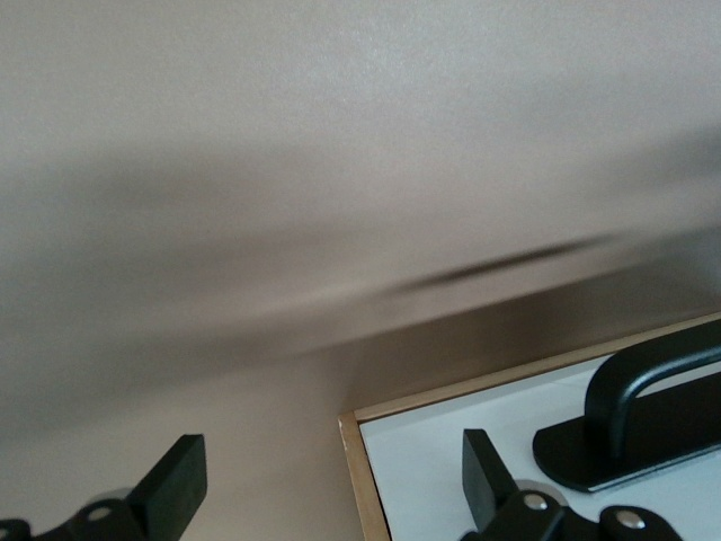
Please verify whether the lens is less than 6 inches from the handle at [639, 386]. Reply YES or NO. NO
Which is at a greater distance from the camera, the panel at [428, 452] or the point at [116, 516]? the panel at [428, 452]
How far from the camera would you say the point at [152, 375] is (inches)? 10.7 inches
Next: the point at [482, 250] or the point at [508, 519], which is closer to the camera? the point at [508, 519]
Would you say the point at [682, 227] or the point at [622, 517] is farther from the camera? the point at [682, 227]
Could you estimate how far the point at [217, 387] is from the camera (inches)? 11.2 inches
